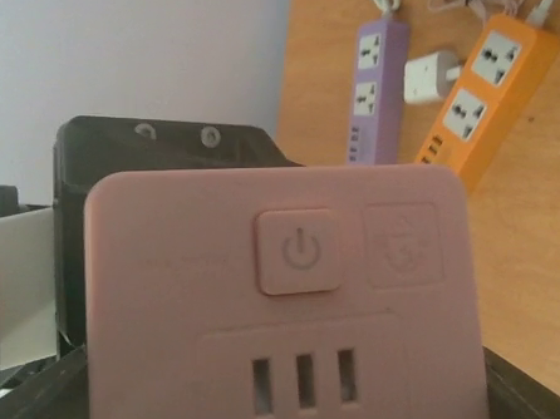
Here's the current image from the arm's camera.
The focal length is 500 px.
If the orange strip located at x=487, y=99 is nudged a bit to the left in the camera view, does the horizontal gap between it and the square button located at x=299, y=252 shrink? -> Yes
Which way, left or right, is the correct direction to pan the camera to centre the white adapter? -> Right
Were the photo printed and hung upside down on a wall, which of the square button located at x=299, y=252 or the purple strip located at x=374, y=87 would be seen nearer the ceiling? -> The square button
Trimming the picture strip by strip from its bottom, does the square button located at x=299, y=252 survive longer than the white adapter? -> No
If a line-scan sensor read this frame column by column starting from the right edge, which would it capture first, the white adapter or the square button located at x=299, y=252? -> The white adapter
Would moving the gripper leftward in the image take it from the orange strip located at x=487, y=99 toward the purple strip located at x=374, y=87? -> Yes
